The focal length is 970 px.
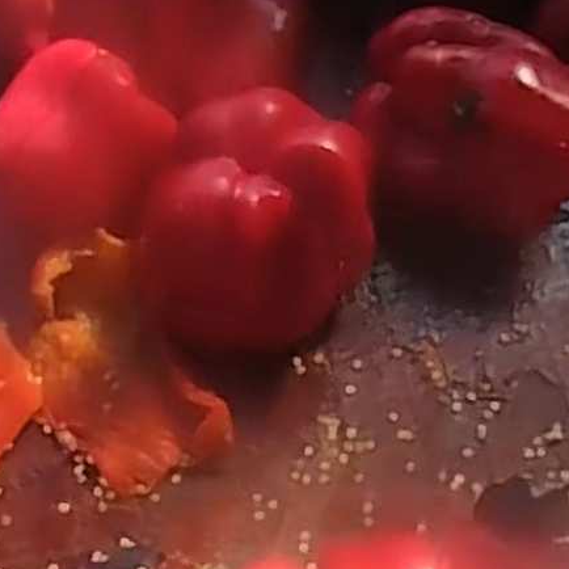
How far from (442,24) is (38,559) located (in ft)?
0.901

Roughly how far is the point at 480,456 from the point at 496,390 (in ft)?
0.100

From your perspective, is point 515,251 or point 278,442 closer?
point 278,442

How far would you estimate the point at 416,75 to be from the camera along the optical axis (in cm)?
40.8

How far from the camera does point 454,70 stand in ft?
1.313

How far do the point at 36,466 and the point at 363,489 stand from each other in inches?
5.17

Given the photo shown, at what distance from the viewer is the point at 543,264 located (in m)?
0.432

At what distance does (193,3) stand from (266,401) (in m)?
0.173

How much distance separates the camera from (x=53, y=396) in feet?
1.293

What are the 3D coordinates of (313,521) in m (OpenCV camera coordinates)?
(0.011, 0.092, 0.373)

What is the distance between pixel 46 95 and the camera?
0.404 m

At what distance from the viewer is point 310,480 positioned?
0.382 metres

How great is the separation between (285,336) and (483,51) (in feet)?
0.474

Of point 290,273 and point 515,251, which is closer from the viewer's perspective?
point 290,273

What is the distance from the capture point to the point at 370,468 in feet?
1.264

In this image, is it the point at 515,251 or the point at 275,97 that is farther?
the point at 515,251

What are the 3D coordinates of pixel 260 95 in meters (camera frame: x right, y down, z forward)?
(-0.010, -0.075, 0.387)

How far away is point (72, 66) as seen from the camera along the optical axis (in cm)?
40.3

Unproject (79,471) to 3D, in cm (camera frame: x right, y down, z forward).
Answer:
(-8.2, 7.5, 38.2)

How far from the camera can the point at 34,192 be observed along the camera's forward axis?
0.398m
